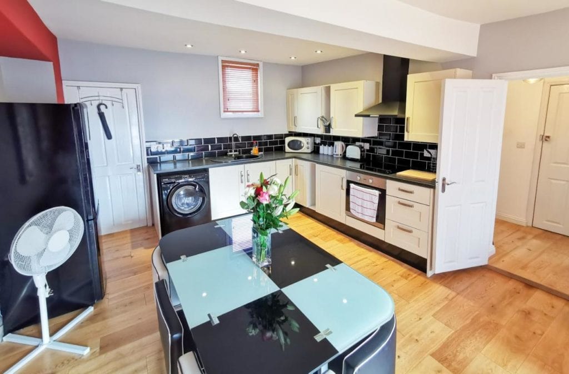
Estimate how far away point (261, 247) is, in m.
1.731
